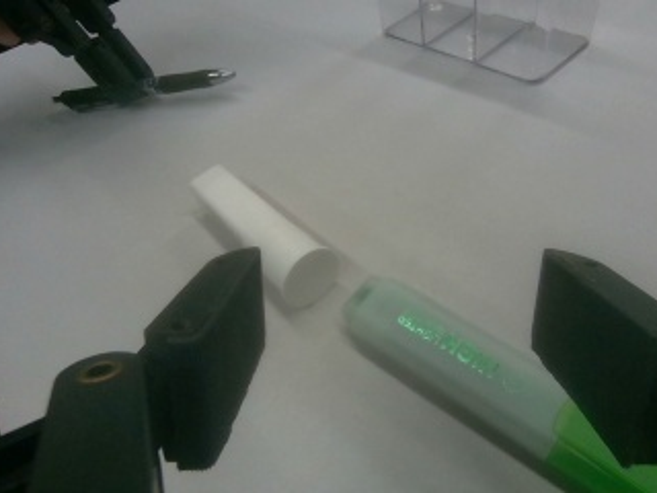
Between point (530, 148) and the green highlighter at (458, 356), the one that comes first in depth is the green highlighter at (458, 356).
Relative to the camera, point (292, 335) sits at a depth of 0.179 m.
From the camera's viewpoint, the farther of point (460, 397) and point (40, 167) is point (40, 167).
